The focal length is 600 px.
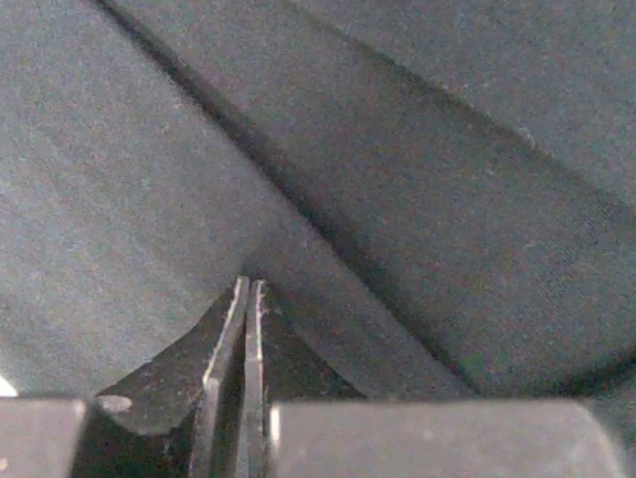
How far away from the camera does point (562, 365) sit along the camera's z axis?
12.9 centimetres

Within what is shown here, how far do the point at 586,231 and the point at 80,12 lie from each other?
114 mm

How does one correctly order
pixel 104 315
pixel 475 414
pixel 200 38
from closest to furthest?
pixel 475 414, pixel 200 38, pixel 104 315

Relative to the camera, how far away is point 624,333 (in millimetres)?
122

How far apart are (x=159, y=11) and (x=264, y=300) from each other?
0.065m

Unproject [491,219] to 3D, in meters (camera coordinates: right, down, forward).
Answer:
(0.034, -0.004, 0.120)

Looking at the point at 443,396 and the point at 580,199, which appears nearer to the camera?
the point at 580,199

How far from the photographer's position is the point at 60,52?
133 mm

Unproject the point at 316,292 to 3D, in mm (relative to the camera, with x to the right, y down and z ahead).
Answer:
(-1, 12, 139)

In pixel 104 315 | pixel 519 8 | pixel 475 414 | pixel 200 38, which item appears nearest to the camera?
pixel 475 414

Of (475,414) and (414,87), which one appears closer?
(475,414)

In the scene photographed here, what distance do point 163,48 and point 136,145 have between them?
2.4 centimetres

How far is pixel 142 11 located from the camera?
12.3 cm

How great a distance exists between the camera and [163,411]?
72 mm

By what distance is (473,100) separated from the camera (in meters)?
0.110

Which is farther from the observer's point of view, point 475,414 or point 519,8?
point 519,8

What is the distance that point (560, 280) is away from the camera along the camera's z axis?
0.121m

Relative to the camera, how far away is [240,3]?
116mm

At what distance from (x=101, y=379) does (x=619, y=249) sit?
0.143 m

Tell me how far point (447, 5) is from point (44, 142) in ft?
0.332

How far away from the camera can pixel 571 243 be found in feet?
0.385

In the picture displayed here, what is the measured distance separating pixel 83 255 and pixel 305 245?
6.5 cm

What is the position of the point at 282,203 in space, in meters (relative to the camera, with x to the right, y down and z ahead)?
(-0.008, -0.008, 0.132)
